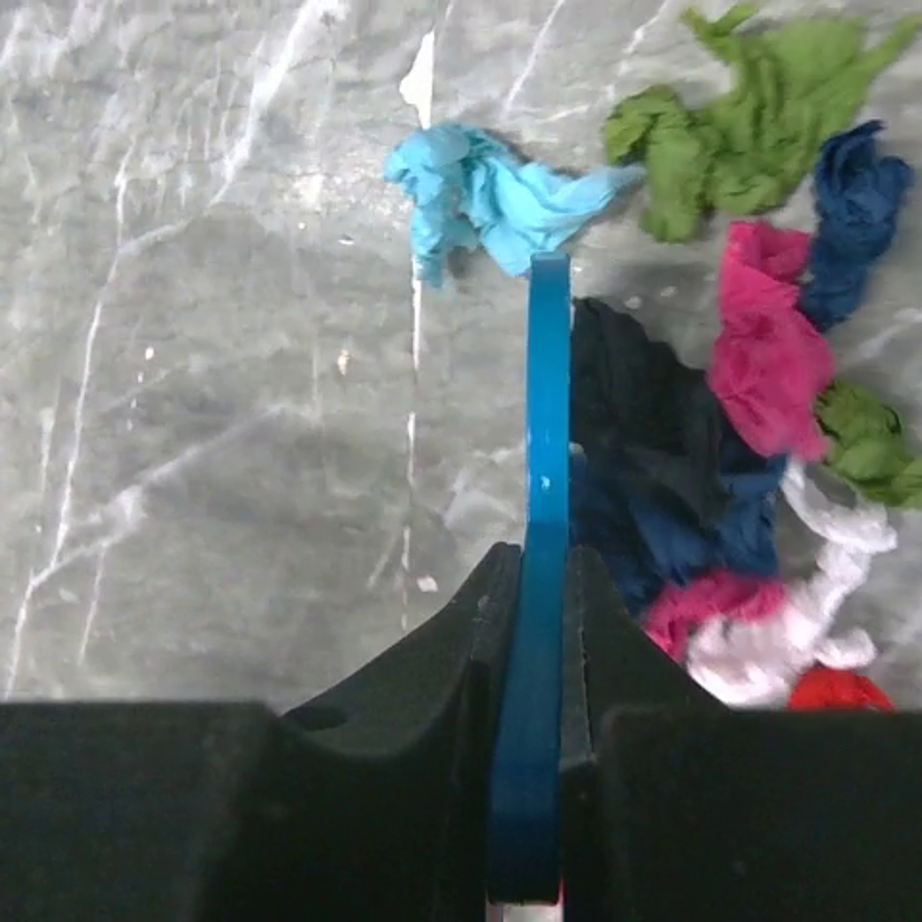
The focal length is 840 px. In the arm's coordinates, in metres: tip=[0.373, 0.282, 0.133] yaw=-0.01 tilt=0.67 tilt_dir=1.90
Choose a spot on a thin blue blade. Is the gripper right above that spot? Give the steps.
Thin blue blade: at (523, 830)
Spot straight below the gripper: (638, 449)
Gap right in the image ≈ 0.017 m, ignoring height (the point only appears left of the landing spot because of the viewpoint)
Gap up in the image ≈ -0.006 m
Image right, in the arm's axes = (cos(yaw), sin(yaw)) = (cos(-0.01), sin(-0.01)) = (1.000, -0.010)
Image up, in the arm's axes = (-sin(yaw), cos(yaw)) = (0.010, 1.000)
Move = gap right × image right + gap up × image up = 0.017 × (1.000, -0.010) + (-0.006) × (0.010, 1.000) = (0.017, -0.006) m
Goal = tip + move = (0.373, 0.282) + (0.017, -0.006) = (0.390, 0.276) m
Distance to move = √(0.017² + (-0.006)²) = 0.018 m
Lined up (within 0.02 m)? 0.018 < 0.02, so yes
